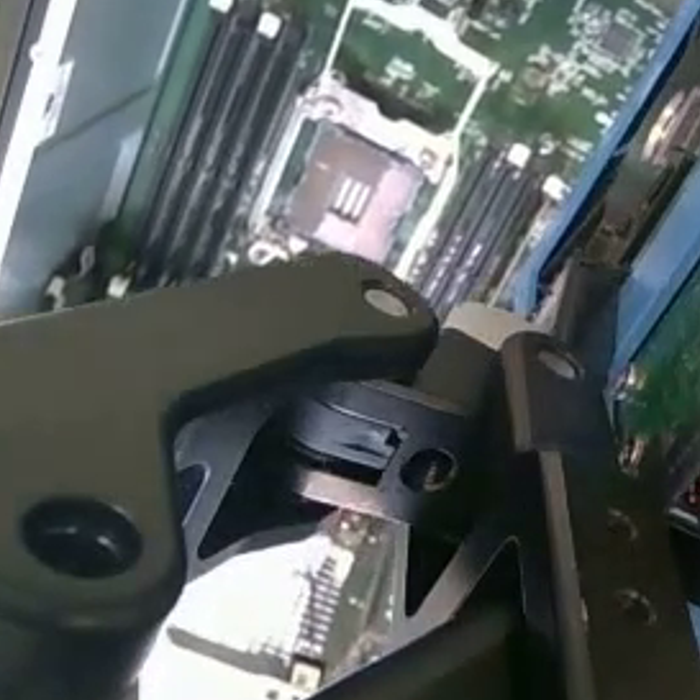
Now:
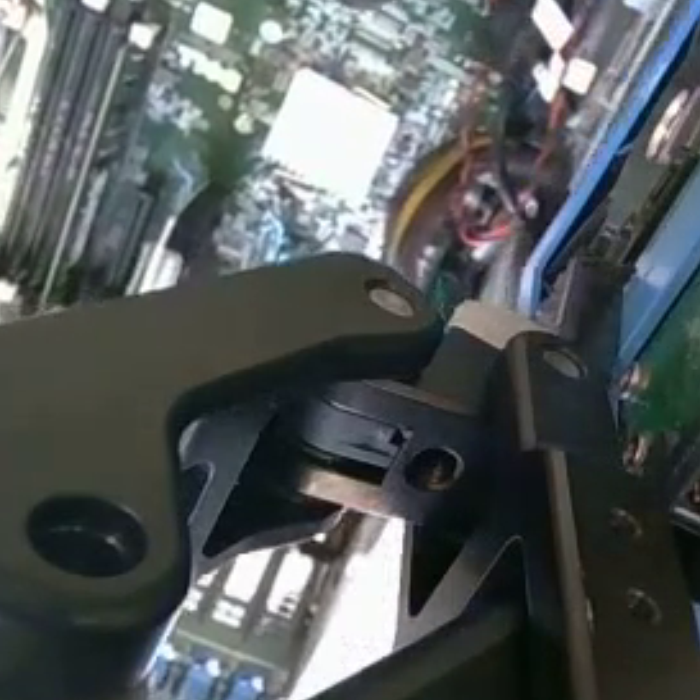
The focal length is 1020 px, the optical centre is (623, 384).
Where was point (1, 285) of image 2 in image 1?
hidden
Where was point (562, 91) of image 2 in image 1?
out of view
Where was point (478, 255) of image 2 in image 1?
out of view
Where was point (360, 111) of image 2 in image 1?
out of view
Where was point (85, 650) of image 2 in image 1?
on the gripper
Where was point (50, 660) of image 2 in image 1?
on the gripper
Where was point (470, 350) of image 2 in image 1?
on the gripper
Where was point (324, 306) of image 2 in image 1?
on the gripper
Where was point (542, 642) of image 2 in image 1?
on the gripper
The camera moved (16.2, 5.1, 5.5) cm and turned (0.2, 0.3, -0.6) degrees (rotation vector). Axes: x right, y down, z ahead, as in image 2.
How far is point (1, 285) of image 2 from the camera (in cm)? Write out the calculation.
In image 1: hidden, so can't triangulate
Depth: about 47.3 cm
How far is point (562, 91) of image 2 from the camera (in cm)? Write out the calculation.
In image 1: out of view, so can't triangulate
Depth: about 38.5 cm
